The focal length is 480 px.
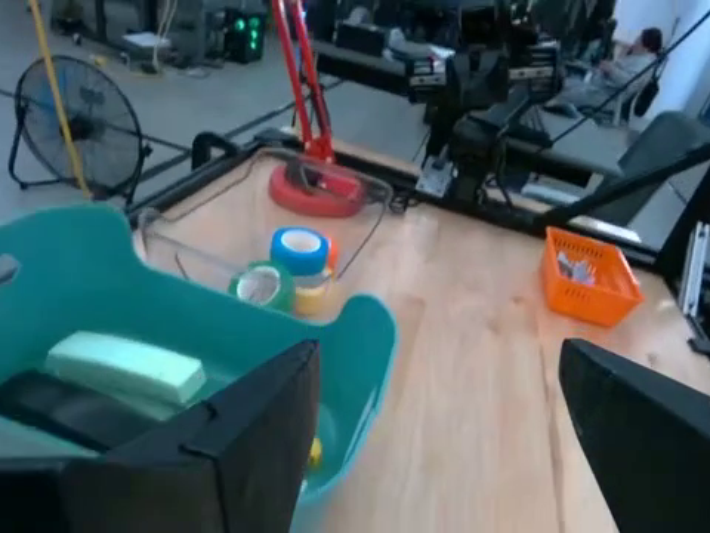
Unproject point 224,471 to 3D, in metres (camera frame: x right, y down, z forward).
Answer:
(-0.017, 0.026, 0.062)

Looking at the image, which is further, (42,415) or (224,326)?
(224,326)

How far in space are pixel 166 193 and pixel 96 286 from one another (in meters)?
0.266

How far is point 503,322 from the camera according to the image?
0.554 m

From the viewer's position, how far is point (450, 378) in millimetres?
458

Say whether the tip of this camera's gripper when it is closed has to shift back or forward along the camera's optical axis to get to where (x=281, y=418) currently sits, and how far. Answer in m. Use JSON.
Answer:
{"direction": "back", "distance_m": 0.027}

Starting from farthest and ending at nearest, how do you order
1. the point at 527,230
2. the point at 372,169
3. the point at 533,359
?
the point at 372,169 > the point at 527,230 > the point at 533,359

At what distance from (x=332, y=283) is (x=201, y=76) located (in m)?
4.129

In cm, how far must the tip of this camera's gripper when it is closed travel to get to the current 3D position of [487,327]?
45.2

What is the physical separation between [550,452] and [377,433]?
0.155 m

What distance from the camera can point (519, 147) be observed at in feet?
3.318

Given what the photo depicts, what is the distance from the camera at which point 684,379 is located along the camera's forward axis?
20.66 inches

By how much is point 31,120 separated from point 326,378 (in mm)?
2293

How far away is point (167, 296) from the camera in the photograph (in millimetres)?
394

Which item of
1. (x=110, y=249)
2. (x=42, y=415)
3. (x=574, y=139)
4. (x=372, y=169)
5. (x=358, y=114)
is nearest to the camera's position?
(x=42, y=415)

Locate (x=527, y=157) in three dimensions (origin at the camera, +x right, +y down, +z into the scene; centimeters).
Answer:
(37.9, -23.9, 102.5)

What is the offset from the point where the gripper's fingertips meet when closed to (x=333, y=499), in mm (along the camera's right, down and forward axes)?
(-34, 141, 223)

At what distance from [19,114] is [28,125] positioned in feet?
0.156

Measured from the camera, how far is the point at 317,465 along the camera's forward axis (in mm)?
348

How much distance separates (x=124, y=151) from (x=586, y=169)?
1.895 metres

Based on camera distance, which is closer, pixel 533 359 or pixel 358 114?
pixel 533 359

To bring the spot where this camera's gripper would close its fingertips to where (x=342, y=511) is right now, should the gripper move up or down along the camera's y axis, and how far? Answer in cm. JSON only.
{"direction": "down", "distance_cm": 14.7}

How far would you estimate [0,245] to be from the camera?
1.110 feet

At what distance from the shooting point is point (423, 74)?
1.966 feet

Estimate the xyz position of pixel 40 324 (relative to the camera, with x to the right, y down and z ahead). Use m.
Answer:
(-0.231, 0.043, 0.371)

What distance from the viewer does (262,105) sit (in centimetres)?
381.6

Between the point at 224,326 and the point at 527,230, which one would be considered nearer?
the point at 224,326
